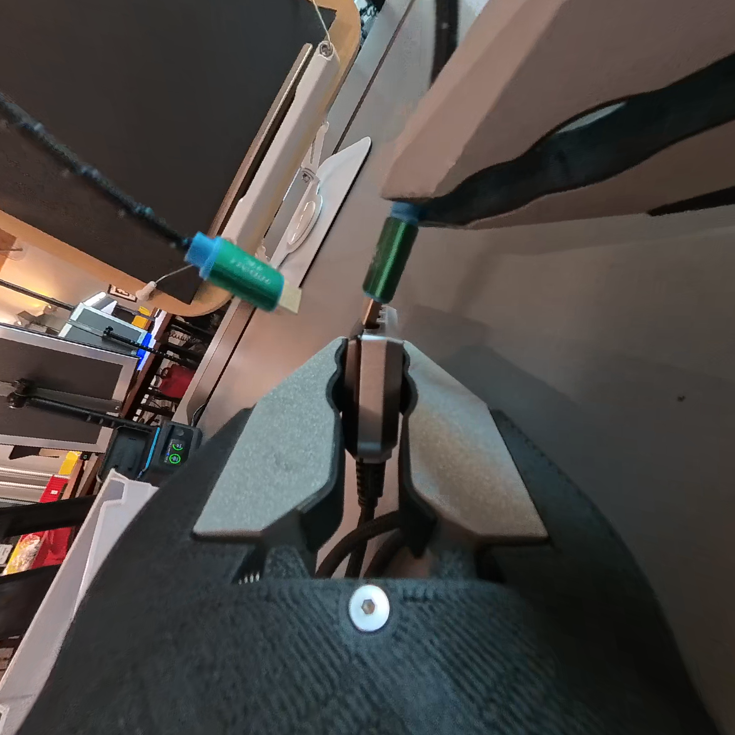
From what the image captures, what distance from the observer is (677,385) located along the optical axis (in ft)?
0.338

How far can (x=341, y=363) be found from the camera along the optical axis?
4.69 inches

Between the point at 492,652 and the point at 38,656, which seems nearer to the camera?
the point at 492,652

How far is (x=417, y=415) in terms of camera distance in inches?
3.59

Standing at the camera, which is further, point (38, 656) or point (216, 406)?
point (216, 406)

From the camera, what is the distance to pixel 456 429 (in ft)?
0.284

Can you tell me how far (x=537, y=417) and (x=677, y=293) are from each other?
2.42 inches

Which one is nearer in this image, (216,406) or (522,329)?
(522,329)

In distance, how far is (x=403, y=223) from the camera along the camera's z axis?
0.104m

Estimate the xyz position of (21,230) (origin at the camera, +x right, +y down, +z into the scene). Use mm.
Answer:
(-302, -119, 302)

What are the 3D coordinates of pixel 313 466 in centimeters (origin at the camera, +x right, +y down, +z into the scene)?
(-1.2, 2.3, 7.7)

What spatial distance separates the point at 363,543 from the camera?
15.6 cm

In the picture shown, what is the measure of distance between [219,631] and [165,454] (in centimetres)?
43.7

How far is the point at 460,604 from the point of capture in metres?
0.049

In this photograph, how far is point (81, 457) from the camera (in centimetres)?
258.2

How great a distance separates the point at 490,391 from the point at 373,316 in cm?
7.3

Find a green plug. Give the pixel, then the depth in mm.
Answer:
[391,258], 107 mm

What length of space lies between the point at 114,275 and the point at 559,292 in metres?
0.350

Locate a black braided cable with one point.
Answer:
(364, 507)

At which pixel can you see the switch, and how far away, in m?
(374, 401), 0.100 m
